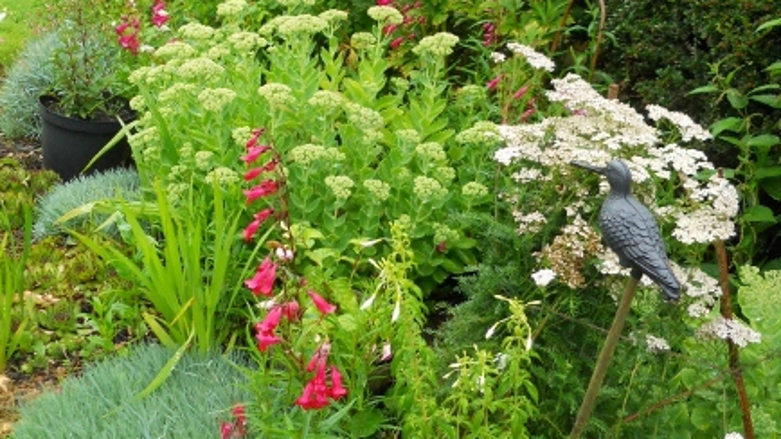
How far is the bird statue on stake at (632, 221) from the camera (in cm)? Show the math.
Opposite edges: (613, 159), (670, 301)
Actual size ≈ 26.8 cm
Size in the image = √((670 - 613)² + (301 - 159)²) = 153 px
Focal length ≈ 1000 px
Depth = focal length × actual size / size in the image = 1000 × 26.8 / 153 = 175.2 cm
